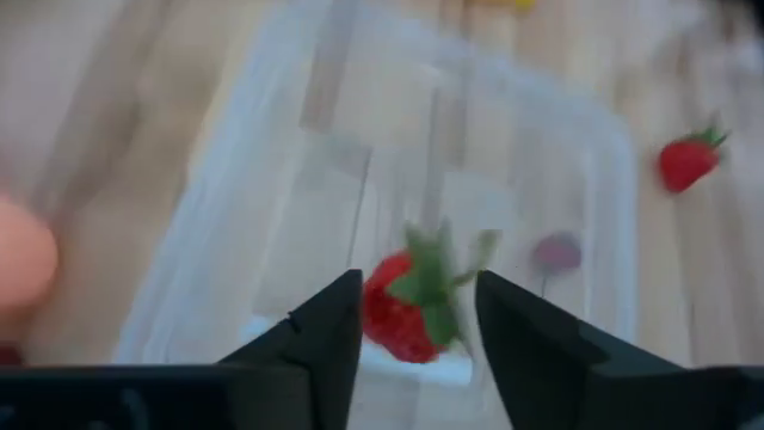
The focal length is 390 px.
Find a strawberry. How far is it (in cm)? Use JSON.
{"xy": [688, 159], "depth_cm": 26.0}
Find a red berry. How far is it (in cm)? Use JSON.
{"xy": [394, 323], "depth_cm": 10.4}
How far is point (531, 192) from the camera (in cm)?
24.0
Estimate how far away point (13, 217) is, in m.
0.132
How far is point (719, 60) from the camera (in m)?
0.346
